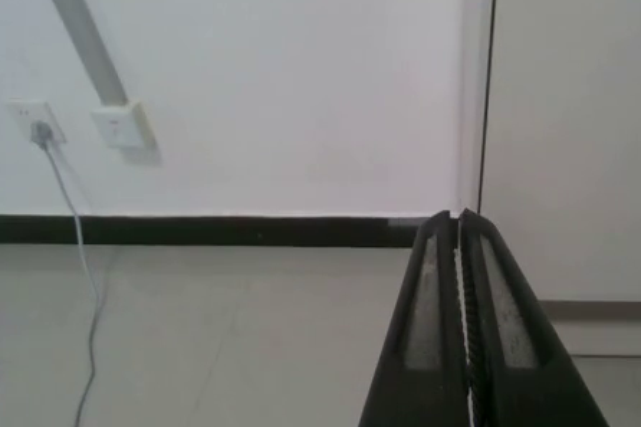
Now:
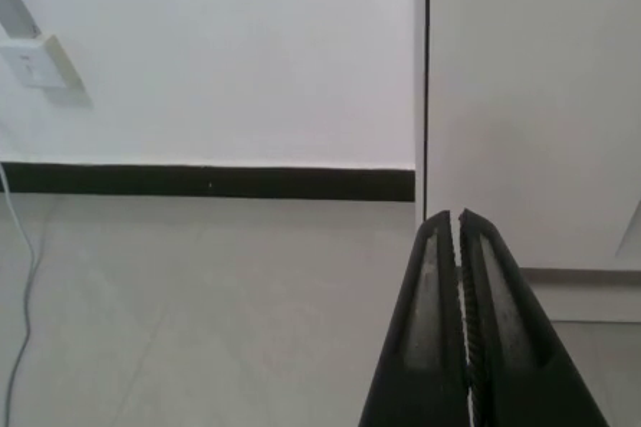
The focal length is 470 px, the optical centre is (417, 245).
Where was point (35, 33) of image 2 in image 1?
[124, 102]
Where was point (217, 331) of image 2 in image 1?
[273, 369]
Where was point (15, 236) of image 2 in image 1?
[81, 283]
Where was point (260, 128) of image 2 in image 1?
[313, 181]
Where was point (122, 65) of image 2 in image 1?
[195, 126]
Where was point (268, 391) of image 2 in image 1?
[323, 425]
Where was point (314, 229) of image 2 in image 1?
[360, 273]
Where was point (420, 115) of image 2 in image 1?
[479, 158]
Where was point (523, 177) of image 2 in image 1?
[569, 213]
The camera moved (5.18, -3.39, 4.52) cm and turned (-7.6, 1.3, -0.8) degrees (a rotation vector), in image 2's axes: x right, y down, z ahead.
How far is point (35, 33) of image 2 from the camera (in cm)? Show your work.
Match in image 1: (124, 102)
Lens distortion: small
With the camera's turn undone = (124, 102) rotated by (7.6, -1.3, 0.8) degrees = (96, 23)
Parallax in x = 96 - 35 = 61 px
Pixels from centre = 96 - 417 = -321 px
Depth = (focal length * move right - pixels from centre * move ahead) / parallax = (470 * 5.18 - (-321) * 4.52) / 61 = (2434.6 - (-1450.92)) / 61 = 3885.52 / 61 = 63.7 cm
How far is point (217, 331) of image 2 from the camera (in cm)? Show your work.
Match in image 1: (273, 369)
Lens distortion: small
With the camera's turn undone = (273, 369) rotated by (7.6, -1.3, 0.8) degrees = (264, 303)
Parallax in x = 264 - 217 = 47 px
Pixels from centre = 264 - 417 = -153 px
Depth = (focal length * move right - pixels from centre * move ahead) / parallax = (470 * 5.18 - (-153) * 4.52) / 47 = (2434.6 - (-691.56)) / 47 = 3126.16 / 47 = 66.5 cm
